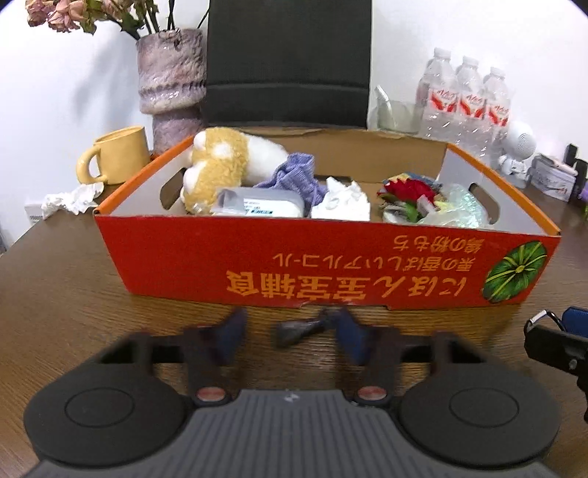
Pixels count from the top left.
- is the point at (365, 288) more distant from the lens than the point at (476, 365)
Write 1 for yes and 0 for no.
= 1
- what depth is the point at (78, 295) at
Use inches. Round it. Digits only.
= 7
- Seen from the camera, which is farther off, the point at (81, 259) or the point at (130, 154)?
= point at (130, 154)
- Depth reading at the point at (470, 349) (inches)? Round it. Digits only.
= 3
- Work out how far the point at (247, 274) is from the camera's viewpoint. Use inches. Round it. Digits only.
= 6
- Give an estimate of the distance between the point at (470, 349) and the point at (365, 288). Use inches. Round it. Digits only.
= 4
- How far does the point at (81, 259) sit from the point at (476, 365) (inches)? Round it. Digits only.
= 12
